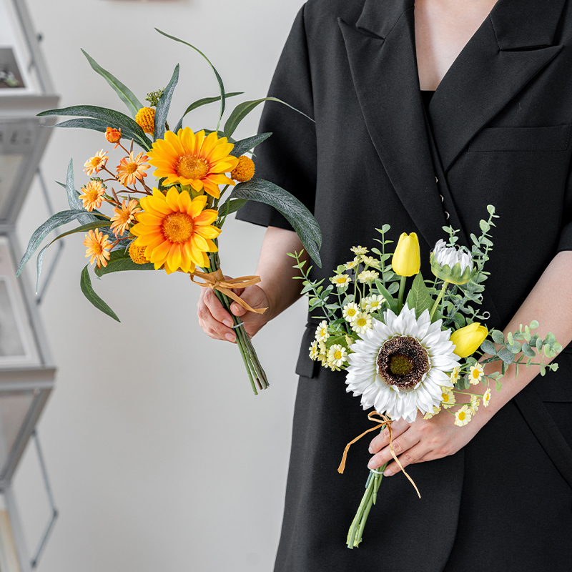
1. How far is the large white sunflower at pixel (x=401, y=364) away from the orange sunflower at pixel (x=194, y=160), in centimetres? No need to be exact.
34 centimetres.
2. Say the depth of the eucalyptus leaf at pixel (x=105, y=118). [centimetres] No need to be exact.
109 centimetres.
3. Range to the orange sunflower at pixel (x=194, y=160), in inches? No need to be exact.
40 inches.
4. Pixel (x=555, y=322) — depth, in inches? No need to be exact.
48 inches.
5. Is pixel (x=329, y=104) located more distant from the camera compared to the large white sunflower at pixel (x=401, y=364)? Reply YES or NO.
YES.
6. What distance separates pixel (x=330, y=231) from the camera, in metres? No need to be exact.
1.34 metres.
